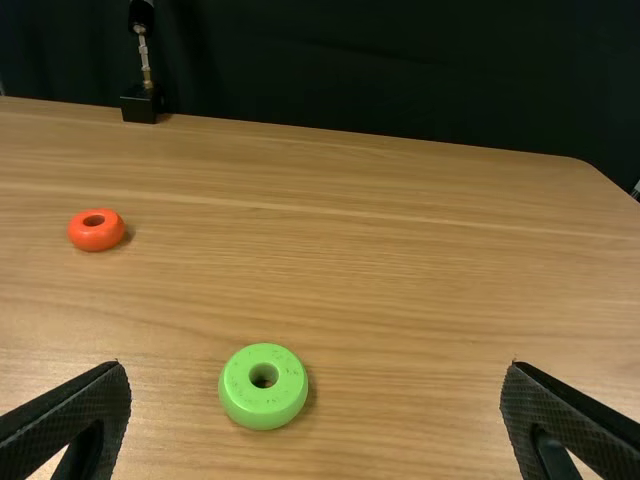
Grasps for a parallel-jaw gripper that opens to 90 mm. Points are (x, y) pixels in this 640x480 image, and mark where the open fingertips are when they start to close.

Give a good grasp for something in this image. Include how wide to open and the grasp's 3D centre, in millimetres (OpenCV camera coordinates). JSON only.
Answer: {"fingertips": [[55, 245], [138, 228]], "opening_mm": 66, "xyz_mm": [-187, -4, 335]}

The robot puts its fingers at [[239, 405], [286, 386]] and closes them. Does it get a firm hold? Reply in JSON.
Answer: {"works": false, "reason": "too_narrow"}

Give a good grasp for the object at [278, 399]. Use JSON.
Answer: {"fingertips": [[201, 391], [323, 394]]}

